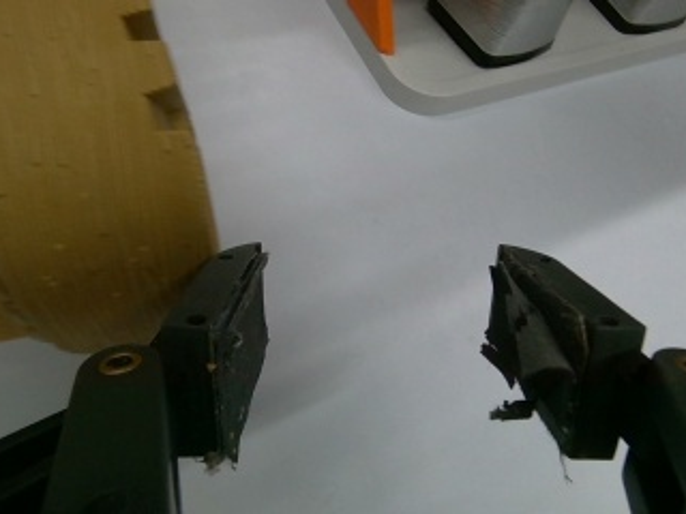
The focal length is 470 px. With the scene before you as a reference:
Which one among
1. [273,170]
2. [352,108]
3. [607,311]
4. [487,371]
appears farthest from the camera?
[352,108]

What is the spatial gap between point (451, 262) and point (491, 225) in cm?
2.7

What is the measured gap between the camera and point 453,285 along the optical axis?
7.01 inches

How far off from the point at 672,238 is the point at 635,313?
4.8 cm

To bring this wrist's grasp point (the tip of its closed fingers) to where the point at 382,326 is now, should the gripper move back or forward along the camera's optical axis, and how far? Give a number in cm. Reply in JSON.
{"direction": "forward", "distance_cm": 5.2}

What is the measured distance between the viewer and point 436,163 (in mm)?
203

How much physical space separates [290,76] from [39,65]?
13.9cm

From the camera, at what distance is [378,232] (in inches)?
7.18

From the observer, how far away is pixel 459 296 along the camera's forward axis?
0.579ft

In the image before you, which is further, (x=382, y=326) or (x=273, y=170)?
(x=273, y=170)

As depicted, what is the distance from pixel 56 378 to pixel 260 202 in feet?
0.291

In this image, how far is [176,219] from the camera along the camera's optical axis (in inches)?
3.47

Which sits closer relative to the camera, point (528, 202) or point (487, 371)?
point (487, 371)

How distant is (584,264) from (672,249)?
4.8cm

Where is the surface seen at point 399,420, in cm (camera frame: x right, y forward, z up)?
(1.9, 15.2, -5.4)

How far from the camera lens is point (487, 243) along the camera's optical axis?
19.0 centimetres

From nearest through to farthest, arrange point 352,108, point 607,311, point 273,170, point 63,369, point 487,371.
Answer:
1. point 607,311
2. point 63,369
3. point 487,371
4. point 273,170
5. point 352,108

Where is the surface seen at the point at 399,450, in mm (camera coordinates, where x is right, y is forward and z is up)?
(18, 148, -62)

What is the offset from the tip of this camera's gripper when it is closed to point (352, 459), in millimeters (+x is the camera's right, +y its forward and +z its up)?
(-6, 31, -56)

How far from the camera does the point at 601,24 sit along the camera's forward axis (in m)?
0.258

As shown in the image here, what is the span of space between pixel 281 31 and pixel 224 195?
0.098 metres

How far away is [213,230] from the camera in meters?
0.092

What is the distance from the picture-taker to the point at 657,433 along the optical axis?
2.56 inches

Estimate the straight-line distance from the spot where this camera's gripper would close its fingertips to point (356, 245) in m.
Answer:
0.066

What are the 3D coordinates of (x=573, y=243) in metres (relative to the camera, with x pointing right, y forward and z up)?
(0.098, 0.198, 0.006)

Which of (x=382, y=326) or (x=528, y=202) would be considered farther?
(x=528, y=202)

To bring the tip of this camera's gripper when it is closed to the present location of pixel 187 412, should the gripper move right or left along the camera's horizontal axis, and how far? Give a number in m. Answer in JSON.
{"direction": "left", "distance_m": 0.033}
